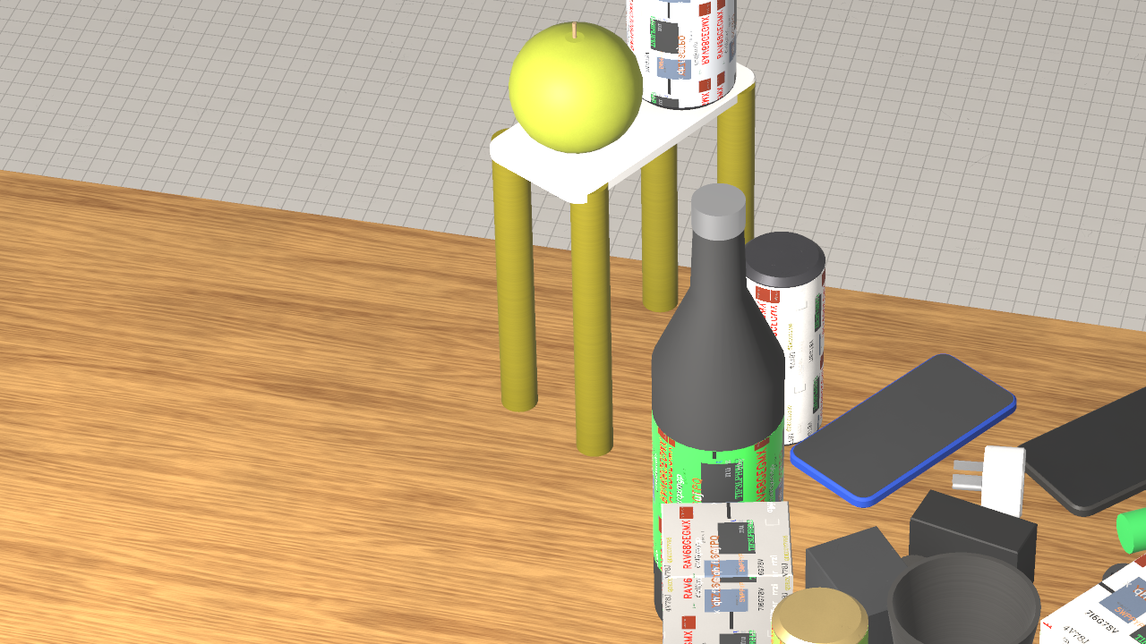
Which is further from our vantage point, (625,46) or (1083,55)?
(1083,55)

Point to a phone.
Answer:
(902, 430)

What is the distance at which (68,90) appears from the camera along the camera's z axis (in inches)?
172.04

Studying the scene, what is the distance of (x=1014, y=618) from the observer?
8.198 feet

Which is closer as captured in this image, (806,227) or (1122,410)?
(1122,410)

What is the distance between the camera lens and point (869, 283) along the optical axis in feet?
13.471

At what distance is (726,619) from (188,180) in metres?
1.879

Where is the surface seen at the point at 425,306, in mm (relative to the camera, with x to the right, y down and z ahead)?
(-95, -10, 2820)

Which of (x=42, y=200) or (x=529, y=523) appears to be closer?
(x=529, y=523)

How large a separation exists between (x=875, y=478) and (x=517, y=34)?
181.8 centimetres

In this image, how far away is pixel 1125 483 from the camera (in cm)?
266.1

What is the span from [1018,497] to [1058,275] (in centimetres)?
149.4

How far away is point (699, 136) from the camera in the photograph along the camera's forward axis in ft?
14.075

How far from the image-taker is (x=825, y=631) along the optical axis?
7.817ft

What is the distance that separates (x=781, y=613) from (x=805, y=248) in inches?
12.71

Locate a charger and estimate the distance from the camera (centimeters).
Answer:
[996,478], 262.8 centimeters

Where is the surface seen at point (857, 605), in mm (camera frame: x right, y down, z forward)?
(156, 156, 2397)

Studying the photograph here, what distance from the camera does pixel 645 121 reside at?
2.626 m

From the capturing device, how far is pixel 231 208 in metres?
2.904
